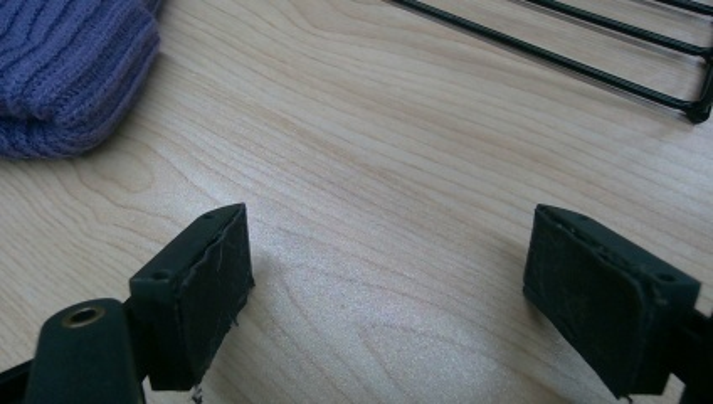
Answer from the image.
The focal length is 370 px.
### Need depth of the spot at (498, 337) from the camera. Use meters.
About 0.09 meters.

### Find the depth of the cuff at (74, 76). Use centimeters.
About 11 centimeters.

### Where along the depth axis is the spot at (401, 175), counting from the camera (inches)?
About 5 inches.

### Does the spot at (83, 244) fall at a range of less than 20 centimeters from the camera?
Yes.

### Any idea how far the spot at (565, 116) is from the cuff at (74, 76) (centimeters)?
About 16 centimeters.

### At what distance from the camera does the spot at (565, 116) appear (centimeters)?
About 13 centimeters.

